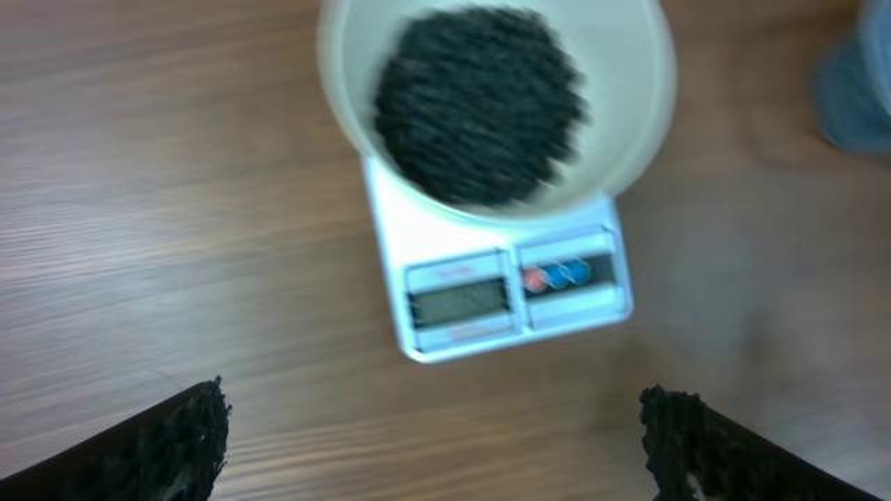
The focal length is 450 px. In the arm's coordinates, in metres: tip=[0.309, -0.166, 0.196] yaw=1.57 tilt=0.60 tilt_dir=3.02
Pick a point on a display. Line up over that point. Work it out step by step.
Display: pixel (468, 301)
Where the gripper would land: (420, 347)
Offset right in the image ≈ 0.029 m
Offset up in the image ≈ 0.029 m
Image right, in the arm's axes = (cos(yaw), sin(yaw)) = (cos(1.57), sin(1.57)) = (0.001, 1.000)
Image up, in the arm's axes = (-sin(yaw), cos(yaw)) = (-1.000, 0.001)
Move = offset right × image right + offset up × image up = 0.029 × (0.001, 1.000) + 0.029 × (-1.000, 0.001) = (-0.029, 0.029) m
New position = tip + move = (0.309, -0.166) + (-0.029, 0.029) = (0.280, -0.137) m
Length of the move = √((-0.029)² + 0.029²) = 0.041 m
Lined up before moving (within 0.02 m)? 0.041 ≥ 0.02, so no
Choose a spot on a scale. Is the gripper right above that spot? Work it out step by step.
Scale: pixel (508, 277)
Where the gripper would land: (420, 347)
Offset right in the image ≈ 0.055 m
Offset up in the image ≈ 0.044 m
Image right, in the arm's axes = (cos(yaw), sin(yaw)) = (cos(1.57), sin(1.57)) = (0.001, 1.000)
Image up, in the arm's axes = (-sin(yaw), cos(yaw)) = (-1.000, 0.001)
Move = offset right × image right + offset up × image up = 0.055 × (0.001, 1.000) + 0.044 × (-1.000, 0.001) = (-0.044, 0.055) m
New position = tip + move = (0.309, -0.166) + (-0.044, 0.055) = (0.265, -0.111) m
Length of the move = √((-0.044)² + 0.055²) = 0.070 m
Lined up (within 0.02 m)? 0.070 ≥ 0.02, so no
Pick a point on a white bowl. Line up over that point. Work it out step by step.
White bowl: pixel (614, 34)
Where the gripper would land: (420, 347)
Offset right in the image ≈ 0.104 m
Offset up in the image ≈ 0.177 m
Image right, in the arm's axes = (cos(yaw), sin(yaw)) = (cos(1.57), sin(1.57)) = (0.001, 1.000)
Image up, in the arm's axes = (-sin(yaw), cos(yaw)) = (-1.000, 0.001)
Move = offset right × image right + offset up × image up = 0.104 × (0.001, 1.000) + 0.177 × (-1.000, 0.001) = (-0.177, 0.104) m
New position = tip + move = (0.309, -0.166) + (-0.177, 0.104) = (0.132, -0.062) m
Length of the move = √((-0.177)² + 0.104²) = 0.205 m
Lined up before moving (within 0.02 m)? 0.205 ≥ 0.02, so no
